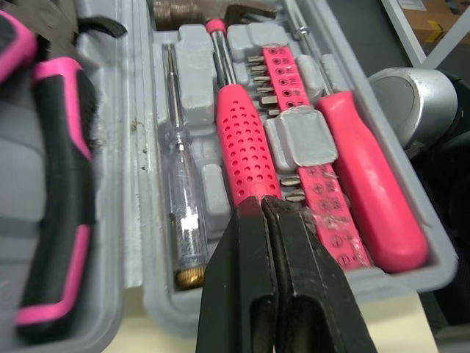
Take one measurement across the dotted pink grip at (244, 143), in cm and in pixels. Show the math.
Physical size ≈ 2.0 cm
Edges: (221, 149), (266, 138)
Size in pixels = √((266 - 221)² + (149 - 138)²) = 46 px
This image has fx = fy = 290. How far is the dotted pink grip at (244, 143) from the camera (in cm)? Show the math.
Depth = focal length × physical size / size in pixels = 290 × 2.0 / 46 = 12.6 cm
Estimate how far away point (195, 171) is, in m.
0.12
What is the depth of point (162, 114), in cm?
13.1
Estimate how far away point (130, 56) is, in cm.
14.3
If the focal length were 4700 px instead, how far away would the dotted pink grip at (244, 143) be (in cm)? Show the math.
Depth = focal length × physical size / size in pixels = 4700 × 2.0 / 46 = 204.3 cm
